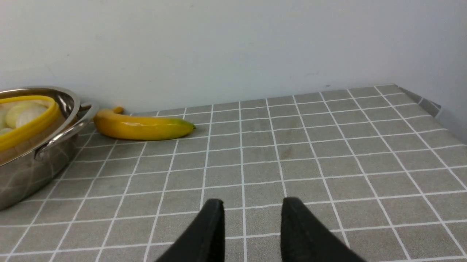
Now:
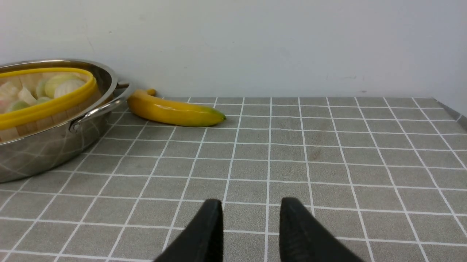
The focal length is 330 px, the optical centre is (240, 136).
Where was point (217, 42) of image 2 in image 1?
[179, 53]
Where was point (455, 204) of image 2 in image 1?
[423, 184]
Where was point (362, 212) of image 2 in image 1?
[336, 203]
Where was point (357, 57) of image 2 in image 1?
[317, 53]
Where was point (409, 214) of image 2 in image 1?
[381, 200]
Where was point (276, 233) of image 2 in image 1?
[254, 235]
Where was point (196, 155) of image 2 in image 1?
[169, 168]
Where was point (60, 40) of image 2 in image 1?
[18, 68]
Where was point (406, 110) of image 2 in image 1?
[370, 99]
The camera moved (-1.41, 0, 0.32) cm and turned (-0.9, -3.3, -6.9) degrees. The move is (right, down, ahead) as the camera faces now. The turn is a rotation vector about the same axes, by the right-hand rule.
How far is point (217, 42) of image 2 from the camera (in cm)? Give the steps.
In image 1: (179, 53)
Lens distortion: small
Corrected for the turn = (179, 53) rotated by (0.9, 3.3, 6.9) degrees = (209, 43)
Shift in x = 209 - 217 = -8 px, too small to triangulate
Depth ≈ 55.4 cm
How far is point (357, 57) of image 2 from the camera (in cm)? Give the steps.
In image 1: (317, 53)
Lens distortion: small
Corrected for the turn = (317, 53) rotated by (0.9, 3.3, 6.9) degrees = (348, 57)
Shift in x = 348 - 357 = -9 px, too small to triangulate
Depth ≈ 54.7 cm
